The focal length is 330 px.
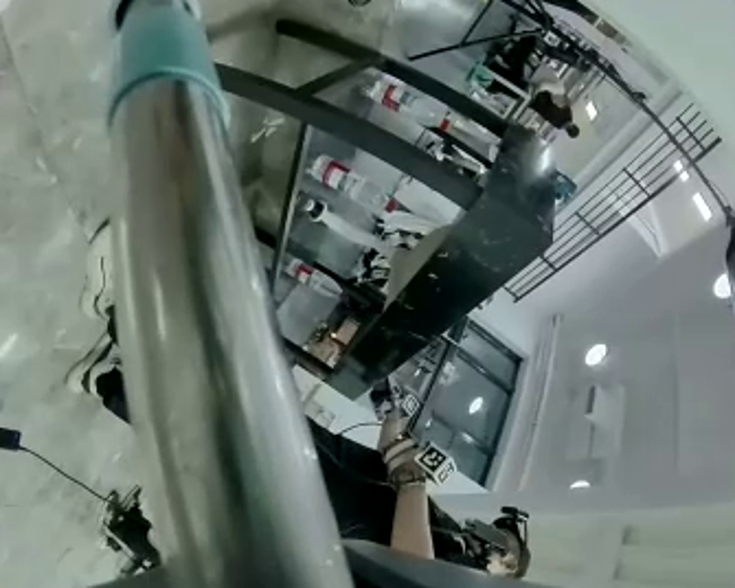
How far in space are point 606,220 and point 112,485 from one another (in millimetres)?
8549

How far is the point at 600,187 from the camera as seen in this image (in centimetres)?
605.3

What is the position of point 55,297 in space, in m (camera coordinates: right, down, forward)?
(-0.767, -0.039, 0.627)

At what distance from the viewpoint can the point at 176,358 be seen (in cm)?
5.8

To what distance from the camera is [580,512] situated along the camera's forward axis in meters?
1.86

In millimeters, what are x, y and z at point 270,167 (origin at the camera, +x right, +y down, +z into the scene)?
(-396, -556, 1402)

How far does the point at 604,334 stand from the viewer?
6409 millimetres

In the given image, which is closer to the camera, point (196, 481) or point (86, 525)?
point (196, 481)

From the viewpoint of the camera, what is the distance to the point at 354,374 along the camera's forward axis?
1.18 m

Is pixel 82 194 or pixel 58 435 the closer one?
pixel 82 194

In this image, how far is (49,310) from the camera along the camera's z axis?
24.34 inches

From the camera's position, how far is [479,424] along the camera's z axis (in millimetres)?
6812

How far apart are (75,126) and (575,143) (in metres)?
7.13

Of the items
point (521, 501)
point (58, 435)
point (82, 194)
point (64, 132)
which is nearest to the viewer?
point (64, 132)

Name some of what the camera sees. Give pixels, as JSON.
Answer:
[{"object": "silver metal pole", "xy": [191, 262]}]

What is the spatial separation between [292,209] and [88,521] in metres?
2.10

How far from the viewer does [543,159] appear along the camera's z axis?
851mm

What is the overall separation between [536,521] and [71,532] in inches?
132.92
